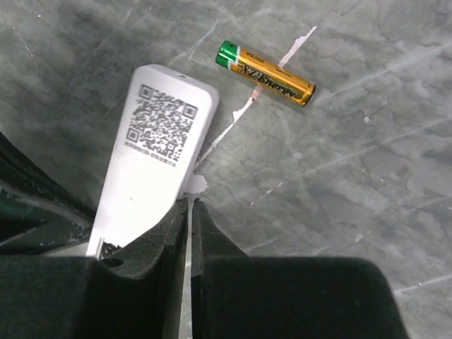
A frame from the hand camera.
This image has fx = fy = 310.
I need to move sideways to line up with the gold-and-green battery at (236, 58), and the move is 20 millimetres right.
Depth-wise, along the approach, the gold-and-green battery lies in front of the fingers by 32 millimetres.
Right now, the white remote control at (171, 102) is 52 millimetres from the gripper tips.
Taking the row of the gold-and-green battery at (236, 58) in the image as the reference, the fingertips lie below it.
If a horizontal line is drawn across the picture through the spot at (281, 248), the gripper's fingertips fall above it.
